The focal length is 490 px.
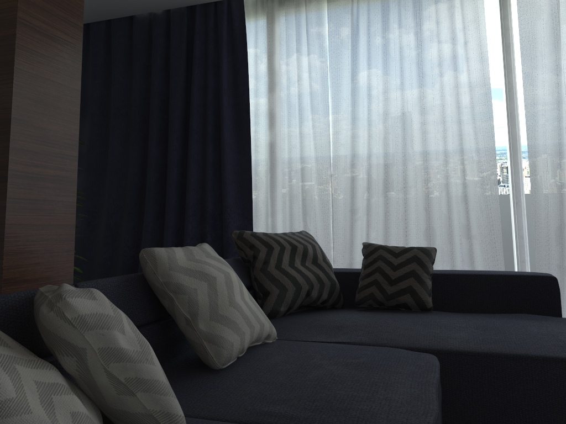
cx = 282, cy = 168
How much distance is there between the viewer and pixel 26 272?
2.36 m

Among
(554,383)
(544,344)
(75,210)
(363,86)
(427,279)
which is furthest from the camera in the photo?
(363,86)

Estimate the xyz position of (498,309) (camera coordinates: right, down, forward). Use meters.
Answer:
(1.11, 0.73, 2.52)

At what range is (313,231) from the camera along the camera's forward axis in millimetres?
3552

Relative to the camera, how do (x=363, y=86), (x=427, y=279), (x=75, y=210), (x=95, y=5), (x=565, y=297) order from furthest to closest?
(x=95, y=5)
(x=363, y=86)
(x=565, y=297)
(x=75, y=210)
(x=427, y=279)

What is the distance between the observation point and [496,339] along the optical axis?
1876 millimetres

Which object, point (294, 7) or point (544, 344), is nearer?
point (544, 344)

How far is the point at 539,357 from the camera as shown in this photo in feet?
5.62

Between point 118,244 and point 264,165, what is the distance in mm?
1373

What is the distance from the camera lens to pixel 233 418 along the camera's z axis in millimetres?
1177

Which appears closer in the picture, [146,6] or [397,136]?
[397,136]

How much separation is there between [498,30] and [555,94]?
64 cm

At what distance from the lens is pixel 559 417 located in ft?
5.48

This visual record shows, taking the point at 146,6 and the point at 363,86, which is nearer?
the point at 363,86

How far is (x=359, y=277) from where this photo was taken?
8.81ft

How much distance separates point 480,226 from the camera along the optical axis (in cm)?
322

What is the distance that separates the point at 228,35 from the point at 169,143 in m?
0.98

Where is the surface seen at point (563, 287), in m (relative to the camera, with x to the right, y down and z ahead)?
(1.69, 0.72, 2.94)

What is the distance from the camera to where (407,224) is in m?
3.33

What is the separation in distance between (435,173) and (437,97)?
52 centimetres

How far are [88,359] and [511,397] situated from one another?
149 centimetres

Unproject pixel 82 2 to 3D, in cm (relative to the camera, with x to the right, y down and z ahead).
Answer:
(-116, -96, 282)

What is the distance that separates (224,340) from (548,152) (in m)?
2.52
